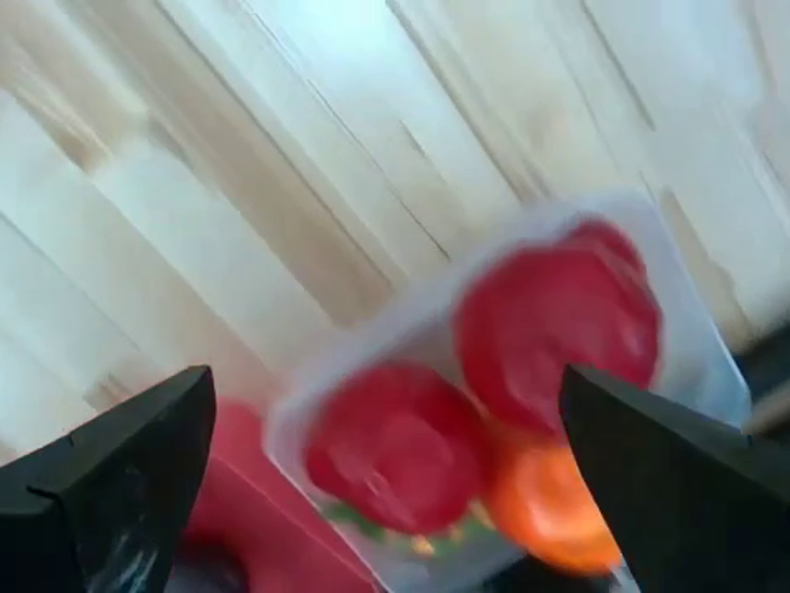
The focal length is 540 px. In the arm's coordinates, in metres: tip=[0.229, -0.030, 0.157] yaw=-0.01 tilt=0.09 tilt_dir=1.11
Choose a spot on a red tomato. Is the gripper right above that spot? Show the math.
Red tomato: at (395, 455)
Where the gripper would land: (347, 246)
Offset right in the picture ~ 0.014 m
Offset up in the picture ~ -0.062 m
Picture right, in the arm's axes = (cos(yaw), sin(yaw)) = (cos(-0.01), sin(-0.01)) = (1.000, -0.010)
Picture up, in the arm's axes = (-sin(yaw), cos(yaw)) = (0.010, 1.000)
Move = offset right * picture right + offset up * picture up = 0.014 * (1.000, -0.010) + (-0.062) * (0.010, 1.000) = (0.013, -0.062) m
Goal = tip + move = (0.229, -0.030) + (0.013, -0.062) = (0.242, -0.092) m
Distance to move = sqrt(0.013**2 + (-0.062)**2) = 0.063 m
Lined up (within 0.02 m)? 0.063 >= 0.02, so no
